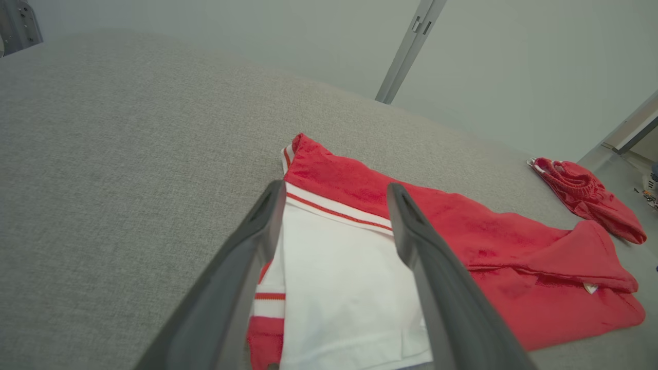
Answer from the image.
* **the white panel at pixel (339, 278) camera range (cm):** 17
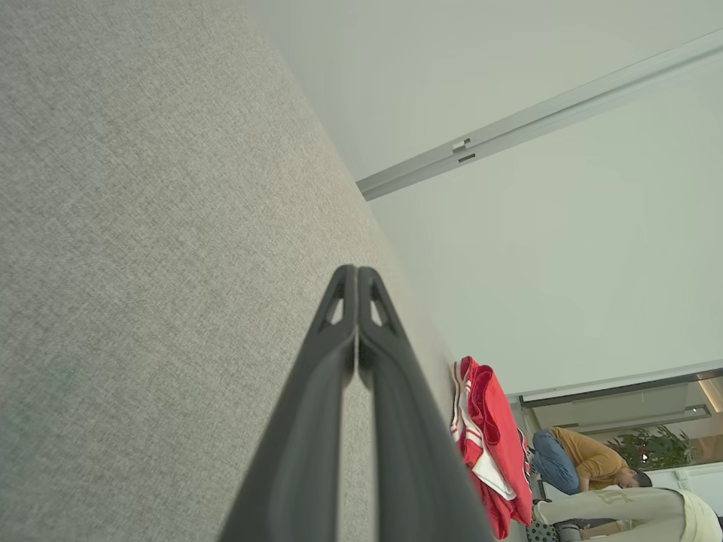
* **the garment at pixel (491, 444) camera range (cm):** 46
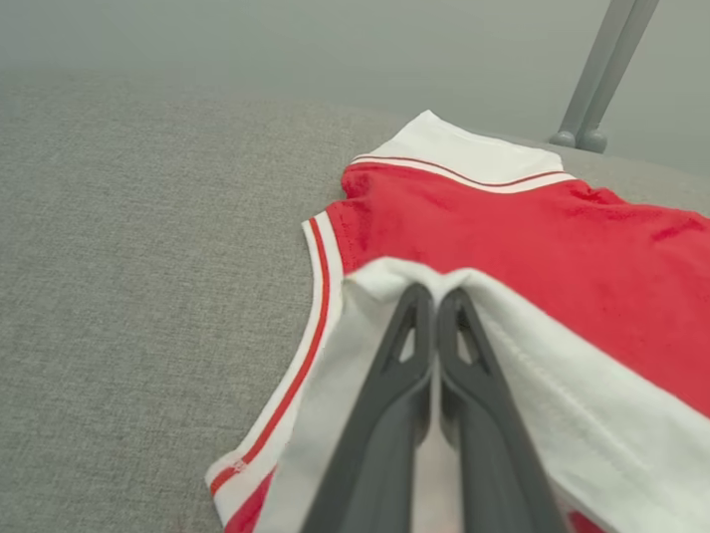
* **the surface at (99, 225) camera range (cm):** 25
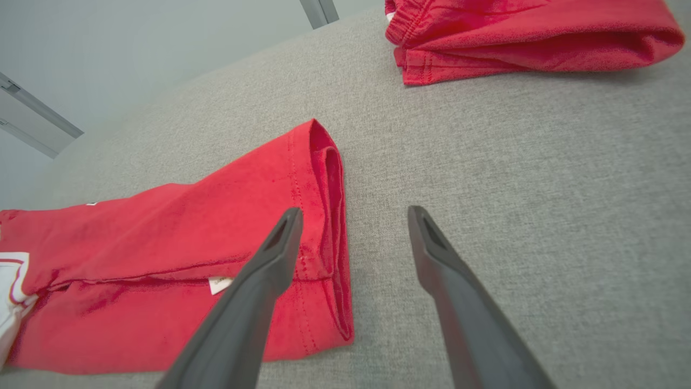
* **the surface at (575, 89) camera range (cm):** 15
